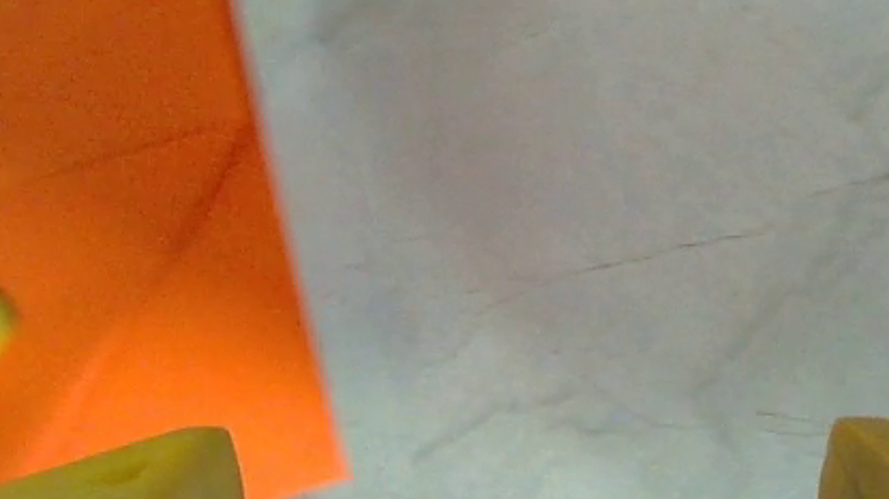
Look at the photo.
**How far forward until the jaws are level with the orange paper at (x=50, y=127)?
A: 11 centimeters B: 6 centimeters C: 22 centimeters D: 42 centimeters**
A

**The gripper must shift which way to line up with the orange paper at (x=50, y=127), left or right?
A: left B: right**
A

